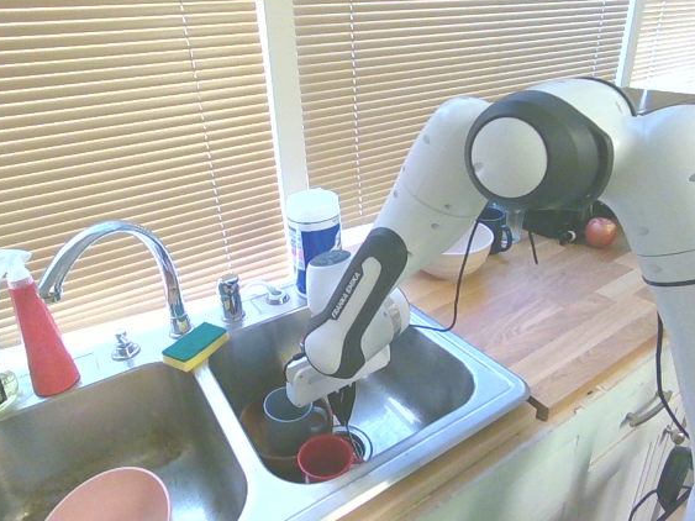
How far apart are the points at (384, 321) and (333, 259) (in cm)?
12.7
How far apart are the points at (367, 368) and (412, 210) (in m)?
0.42
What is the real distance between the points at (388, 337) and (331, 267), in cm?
13.6
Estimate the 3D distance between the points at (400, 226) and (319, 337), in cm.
20.1
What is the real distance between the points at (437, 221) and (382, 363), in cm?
42.3
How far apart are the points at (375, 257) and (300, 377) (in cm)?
32.1
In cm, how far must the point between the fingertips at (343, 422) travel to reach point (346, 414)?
3.0
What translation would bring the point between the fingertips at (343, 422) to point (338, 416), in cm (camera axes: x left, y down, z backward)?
0.9, -2.2, 2.5
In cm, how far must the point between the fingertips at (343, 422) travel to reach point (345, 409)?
3.8
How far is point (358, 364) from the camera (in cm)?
65.5
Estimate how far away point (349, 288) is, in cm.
61.4
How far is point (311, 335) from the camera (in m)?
0.67
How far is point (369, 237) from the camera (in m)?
0.59
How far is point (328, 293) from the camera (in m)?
0.76
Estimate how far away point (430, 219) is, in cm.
56.0
